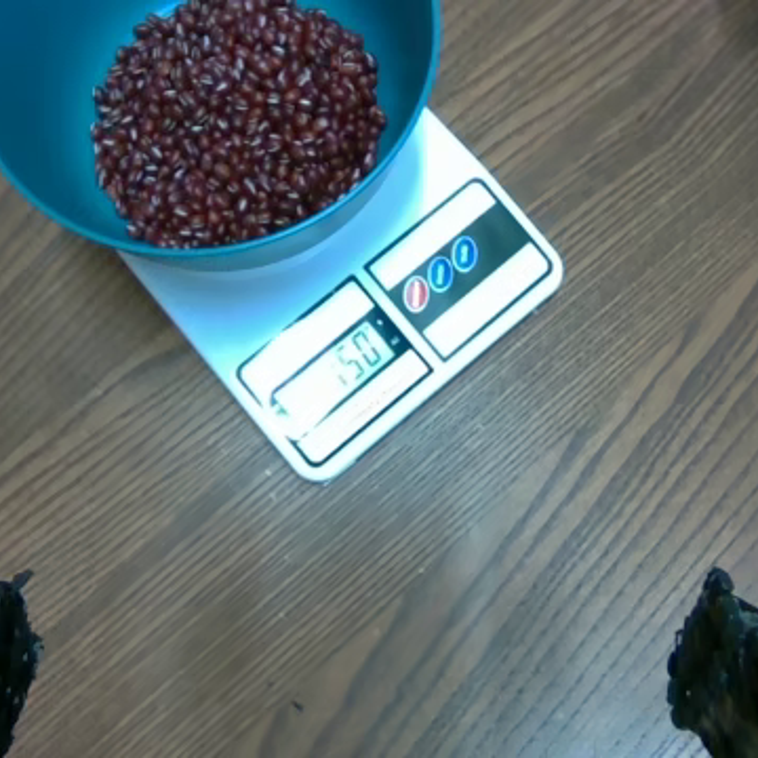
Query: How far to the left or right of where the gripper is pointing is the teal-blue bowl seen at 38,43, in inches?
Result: left 5.1 inches
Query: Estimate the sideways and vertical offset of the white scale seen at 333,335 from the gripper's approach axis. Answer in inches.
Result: left 0.6 inches / down 1.6 inches
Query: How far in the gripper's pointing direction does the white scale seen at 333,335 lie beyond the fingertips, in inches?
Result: approx. 8.1 inches
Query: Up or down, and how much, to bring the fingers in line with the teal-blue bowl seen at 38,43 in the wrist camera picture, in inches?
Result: up 2.9 inches
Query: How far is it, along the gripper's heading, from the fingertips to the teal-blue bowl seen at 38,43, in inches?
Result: approx. 8.9 inches
